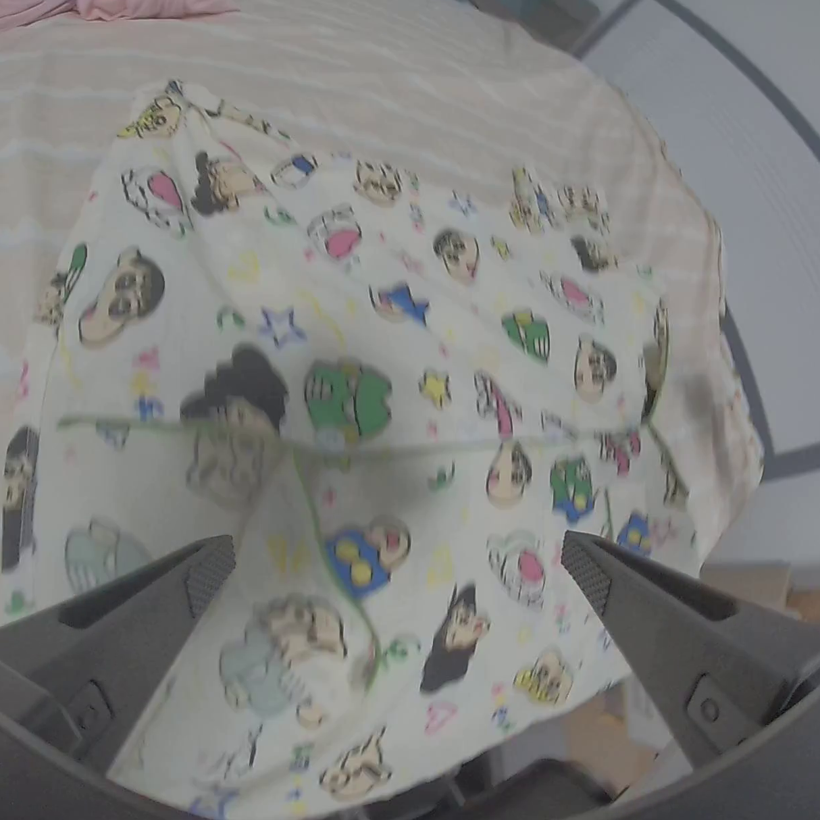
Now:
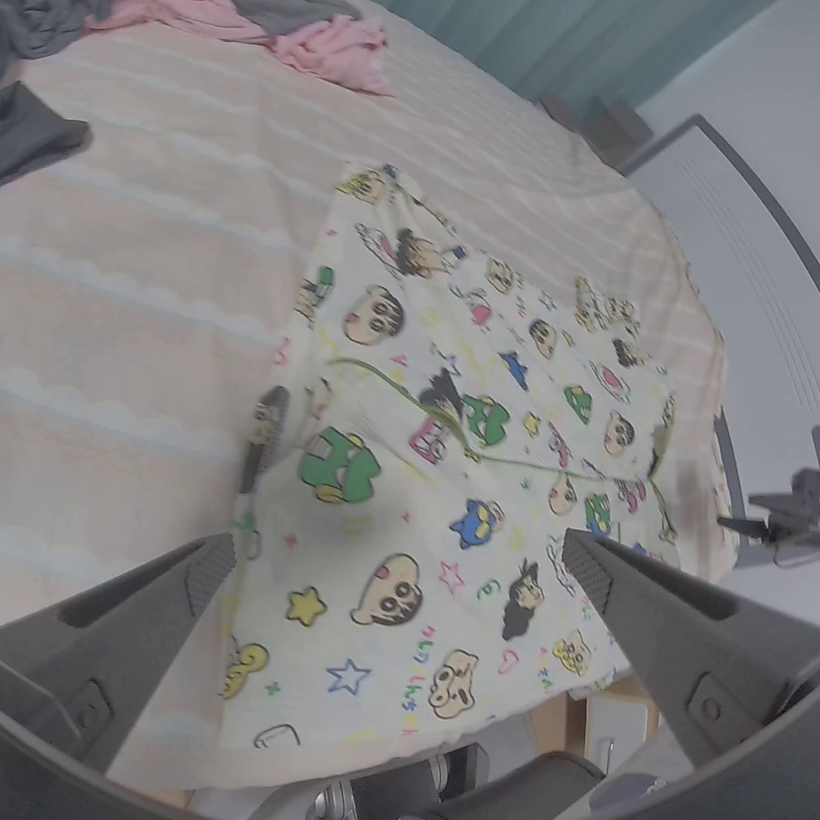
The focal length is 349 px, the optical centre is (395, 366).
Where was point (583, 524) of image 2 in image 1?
[549, 508]
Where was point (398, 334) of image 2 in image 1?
[151, 314]
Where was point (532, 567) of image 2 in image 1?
[466, 591]
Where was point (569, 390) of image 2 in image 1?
[510, 320]
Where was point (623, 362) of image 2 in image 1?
[589, 267]
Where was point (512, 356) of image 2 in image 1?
[401, 291]
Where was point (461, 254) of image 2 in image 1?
[308, 167]
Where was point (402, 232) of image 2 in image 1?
[199, 159]
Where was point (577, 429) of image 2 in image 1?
[528, 373]
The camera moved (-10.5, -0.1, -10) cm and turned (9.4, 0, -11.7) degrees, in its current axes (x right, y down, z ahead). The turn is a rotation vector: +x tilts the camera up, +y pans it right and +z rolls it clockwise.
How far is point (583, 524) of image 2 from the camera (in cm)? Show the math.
In image 1: (549, 508)
Lens distortion: too large to triangulate
Estimated depth ~ 30.5 cm
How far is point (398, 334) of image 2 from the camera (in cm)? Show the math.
In image 1: (151, 314)
Lens distortion: too large to triangulate
Estimated depth ~ 23.9 cm
